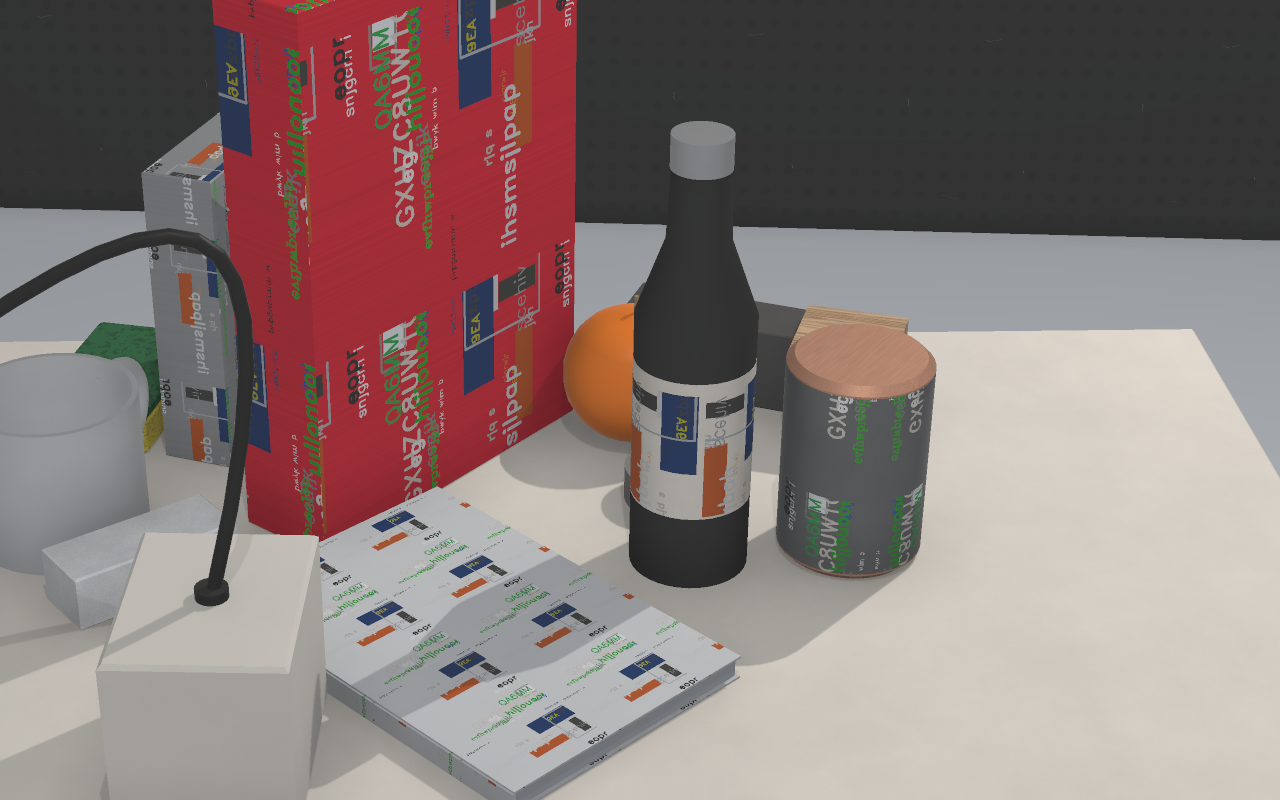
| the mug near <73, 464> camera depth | 114.5 cm |
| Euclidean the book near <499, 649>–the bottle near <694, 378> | 15.7 cm |
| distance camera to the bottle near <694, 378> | 111.5 cm |
